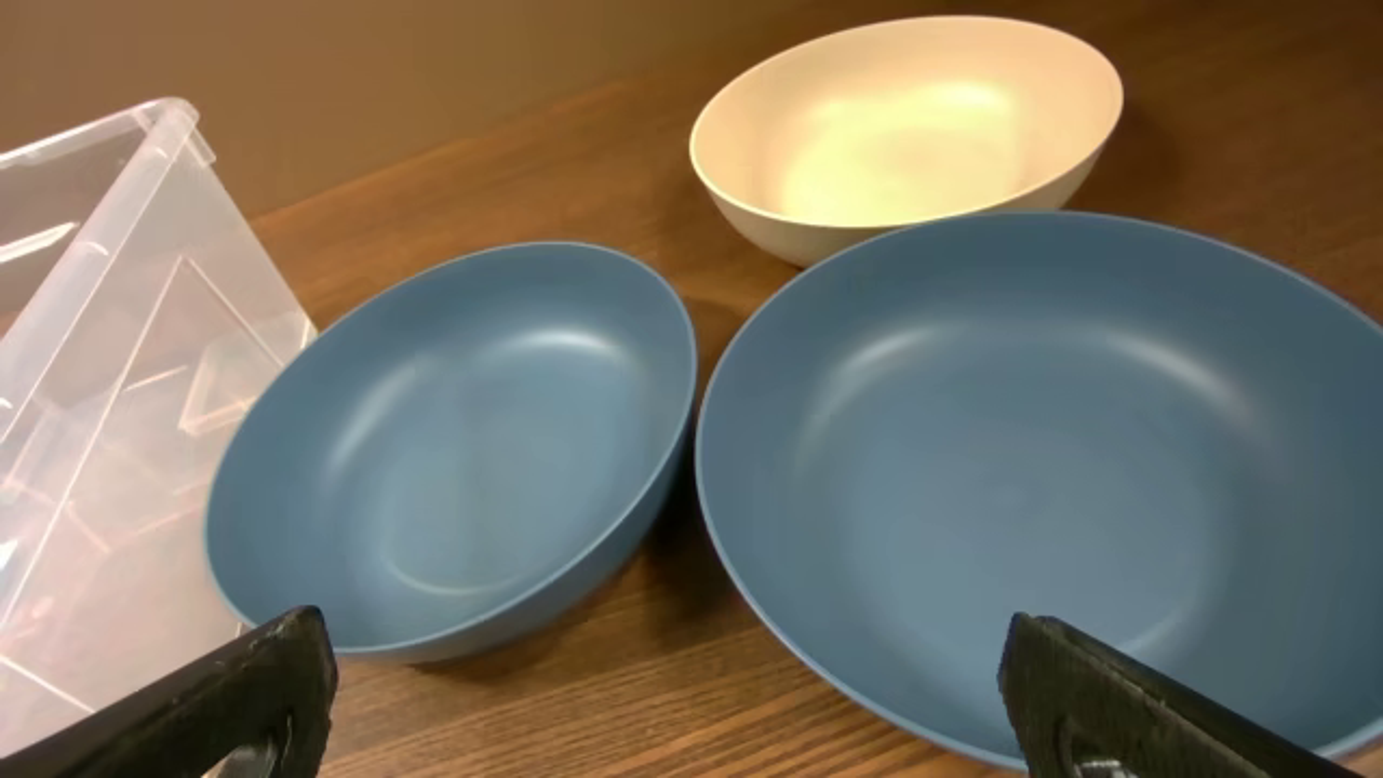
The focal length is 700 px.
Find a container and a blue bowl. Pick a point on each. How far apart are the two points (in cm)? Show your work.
Container: at (156, 325), depth ~ 27.7 cm
Blue bowl: at (444, 476), depth ~ 31.1 cm
Difference across the image ~ 12.3 cm
Depth difference = 31.1 - 27.7 = 3.4 cm
Total distance = sqrt(difference across the image**2 + depth difference**2) = sqrt(12.3**2 + 3.4**2) = 12.8 cm
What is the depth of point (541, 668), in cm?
23.9
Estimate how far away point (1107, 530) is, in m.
0.23
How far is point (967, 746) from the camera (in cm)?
15.6
